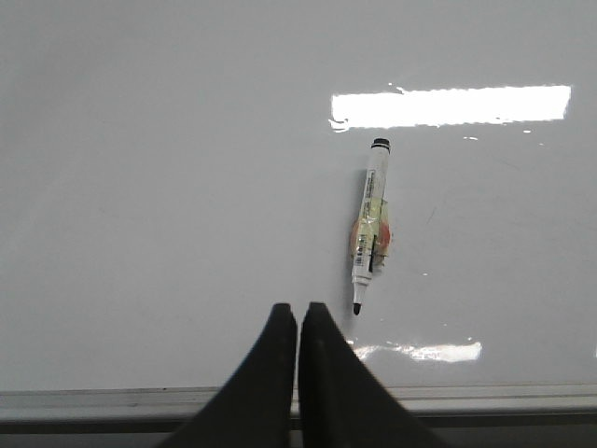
The 3D distance between the spot at x=542, y=261 and the spot at x=423, y=59 comes to 20.4 cm.
The distance between the lens and the spot at x=542, y=261 is 35.9 cm.
The spot at x=564, y=114 is more remote from the camera than the spot at x=259, y=403 by 33.5 cm.
The spot at x=219, y=167 and the spot at x=564, y=114 are 30.3 cm apart.
In this image, the depth of the spot at x=423, y=59 is roughly 42.6 cm.
The spot at x=494, y=241 is at a depth of 36.4 cm.
